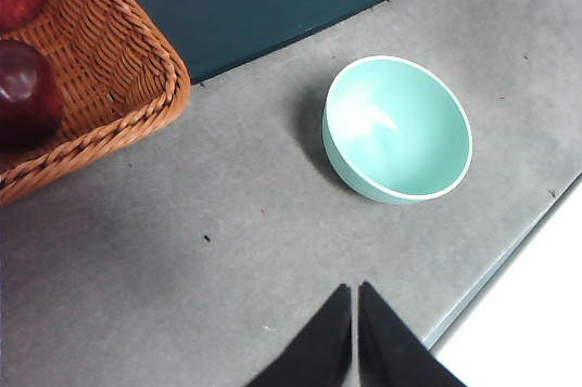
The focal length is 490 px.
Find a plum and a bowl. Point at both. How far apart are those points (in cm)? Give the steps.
Plum: at (27, 93), depth ≈ 27.1 cm
Bowl: at (396, 130), depth ≈ 43.2 cm
Difference across the image ≈ 21.6 cm
Depth difference = 43.2 - 27.1 = 16.1 cm
Total distance = √(difference across the image² + depth difference²) = √(21.6² + 16.1²) = 26.9 cm
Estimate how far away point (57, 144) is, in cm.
31.5
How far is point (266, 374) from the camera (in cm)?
8.1
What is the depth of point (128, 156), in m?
0.339
